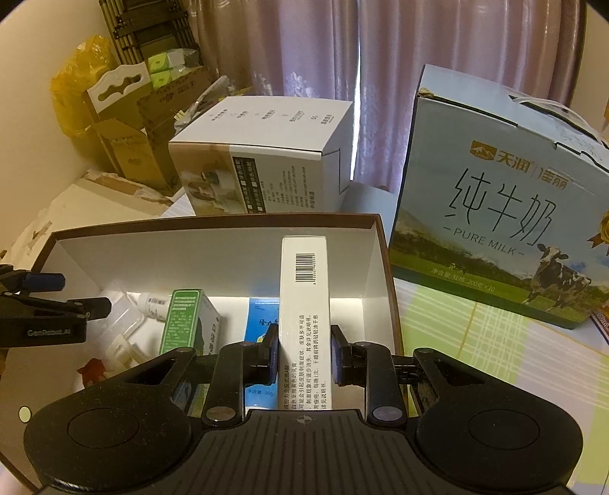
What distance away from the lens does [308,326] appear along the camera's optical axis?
4.95 inches

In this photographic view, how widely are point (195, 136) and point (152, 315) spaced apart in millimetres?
202

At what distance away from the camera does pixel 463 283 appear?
263mm

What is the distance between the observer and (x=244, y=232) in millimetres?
220

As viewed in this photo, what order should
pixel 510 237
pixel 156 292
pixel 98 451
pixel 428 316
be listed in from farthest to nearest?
1. pixel 156 292
2. pixel 428 316
3. pixel 510 237
4. pixel 98 451

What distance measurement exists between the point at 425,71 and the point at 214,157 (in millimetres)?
219

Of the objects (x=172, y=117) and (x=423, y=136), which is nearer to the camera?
(x=423, y=136)

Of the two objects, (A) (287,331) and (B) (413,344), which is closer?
(A) (287,331)

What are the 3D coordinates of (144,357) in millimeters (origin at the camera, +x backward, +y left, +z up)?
(-262, 173, -101)

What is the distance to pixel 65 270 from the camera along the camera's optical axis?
24.7cm

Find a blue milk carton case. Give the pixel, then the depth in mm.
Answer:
[495,198], 178 mm

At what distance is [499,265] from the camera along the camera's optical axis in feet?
0.73

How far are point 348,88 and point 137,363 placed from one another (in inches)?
48.23

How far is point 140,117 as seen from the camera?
2.471 feet

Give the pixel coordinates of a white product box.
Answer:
[267,152]

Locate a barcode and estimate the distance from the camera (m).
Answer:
[305,268], 0.140 m

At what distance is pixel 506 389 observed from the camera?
2.22 inches

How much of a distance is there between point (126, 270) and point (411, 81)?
1154 millimetres

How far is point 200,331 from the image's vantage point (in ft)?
0.76

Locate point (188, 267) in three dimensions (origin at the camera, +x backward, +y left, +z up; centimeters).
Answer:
(-26.0, 11.1, -0.3)
